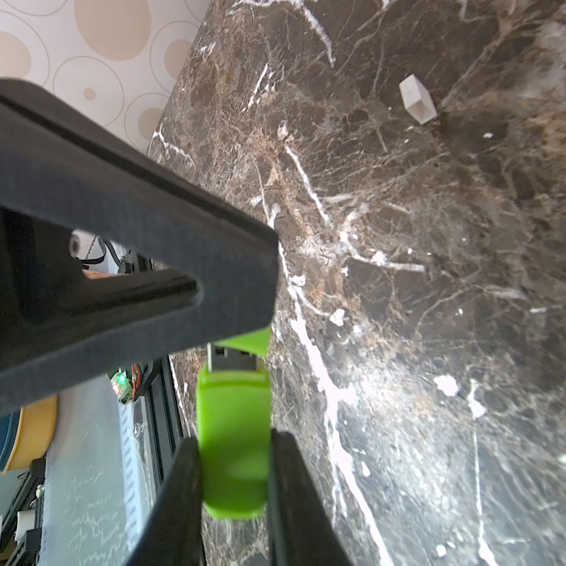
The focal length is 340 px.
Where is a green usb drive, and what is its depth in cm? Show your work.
Location: (234, 408)
Opposite edges: (197, 424), (270, 424)
Apparent size = 270 − 197 = 73 px
True size ≈ 1.8 cm
Depth = focal length × true size ÷ apparent size = 340 × 1.8 ÷ 73 = 8.4 cm
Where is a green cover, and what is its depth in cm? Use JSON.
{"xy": [249, 344], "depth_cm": 7.7}
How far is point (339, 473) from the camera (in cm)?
18.0
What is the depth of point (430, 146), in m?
0.175
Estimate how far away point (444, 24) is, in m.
0.182
